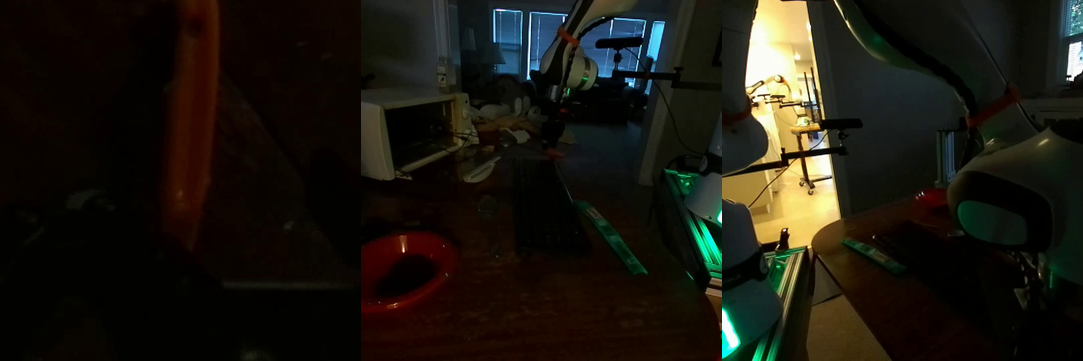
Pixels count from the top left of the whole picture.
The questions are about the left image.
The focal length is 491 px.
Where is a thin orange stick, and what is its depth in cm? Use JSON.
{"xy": [197, 100], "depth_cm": 16.7}
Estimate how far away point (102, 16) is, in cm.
15.7
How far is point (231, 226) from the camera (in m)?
0.200
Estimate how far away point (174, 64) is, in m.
0.165
